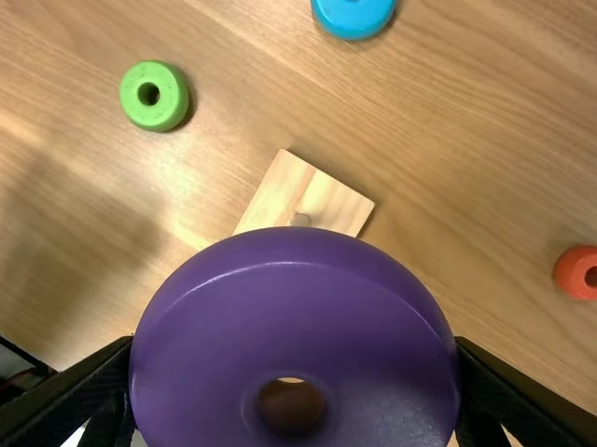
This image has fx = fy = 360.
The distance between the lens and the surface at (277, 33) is 0.279m.
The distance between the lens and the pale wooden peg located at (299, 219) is 0.274m.
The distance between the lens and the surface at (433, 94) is 0.278m.
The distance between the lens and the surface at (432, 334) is 0.073m.
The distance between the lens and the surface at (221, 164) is 0.297m.
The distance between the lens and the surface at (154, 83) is 0.271m.
